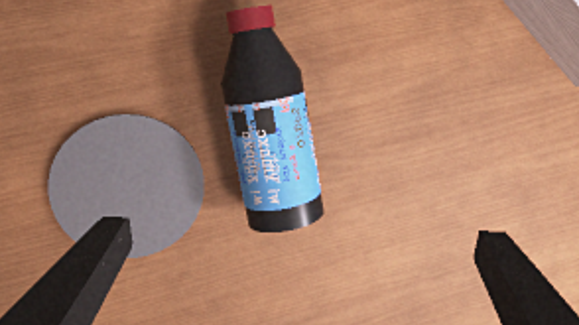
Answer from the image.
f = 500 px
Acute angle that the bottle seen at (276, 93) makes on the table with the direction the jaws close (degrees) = 78
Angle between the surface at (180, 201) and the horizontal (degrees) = 0
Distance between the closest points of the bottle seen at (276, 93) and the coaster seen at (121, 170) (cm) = 2.7
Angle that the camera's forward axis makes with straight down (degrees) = 16
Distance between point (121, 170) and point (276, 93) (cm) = 12.1
